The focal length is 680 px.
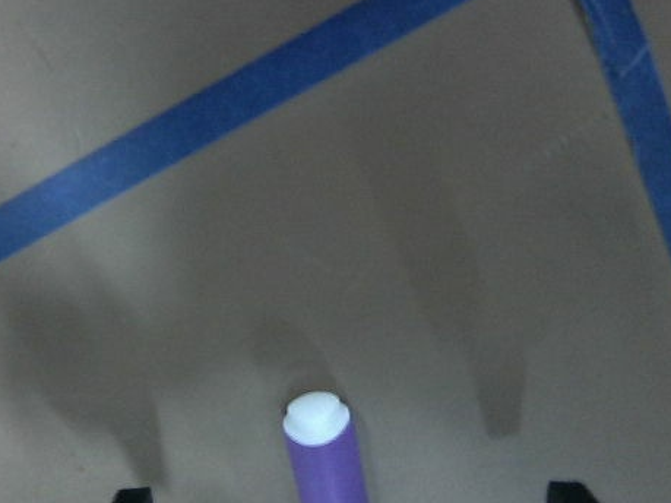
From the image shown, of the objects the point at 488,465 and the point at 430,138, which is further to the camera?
the point at 488,465

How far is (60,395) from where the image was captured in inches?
5.90

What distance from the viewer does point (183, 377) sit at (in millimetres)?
152

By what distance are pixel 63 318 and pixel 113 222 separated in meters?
0.025

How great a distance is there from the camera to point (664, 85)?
14.4cm

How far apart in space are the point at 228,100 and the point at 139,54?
1.9 cm

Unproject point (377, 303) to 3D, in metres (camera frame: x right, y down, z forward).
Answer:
(0.009, 0.012, 0.151)

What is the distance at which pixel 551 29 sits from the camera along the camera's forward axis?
0.451 feet

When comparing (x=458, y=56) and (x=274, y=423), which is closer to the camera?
(x=458, y=56)

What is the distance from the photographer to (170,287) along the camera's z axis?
0.476 feet

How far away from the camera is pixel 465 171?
0.144 meters

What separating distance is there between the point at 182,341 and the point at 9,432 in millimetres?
46

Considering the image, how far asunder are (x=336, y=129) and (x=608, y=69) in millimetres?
56

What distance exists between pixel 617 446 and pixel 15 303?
0.476 feet

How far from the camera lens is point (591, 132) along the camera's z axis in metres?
0.145

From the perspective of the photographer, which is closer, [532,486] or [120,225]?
[120,225]

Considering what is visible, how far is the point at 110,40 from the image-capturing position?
12.9 centimetres

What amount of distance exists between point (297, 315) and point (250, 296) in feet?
0.037

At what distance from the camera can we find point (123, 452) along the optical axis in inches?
6.14

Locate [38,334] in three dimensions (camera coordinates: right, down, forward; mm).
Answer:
(-65, 18, 145)

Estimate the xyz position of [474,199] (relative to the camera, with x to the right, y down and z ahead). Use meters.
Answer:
(0.029, -0.011, 0.146)
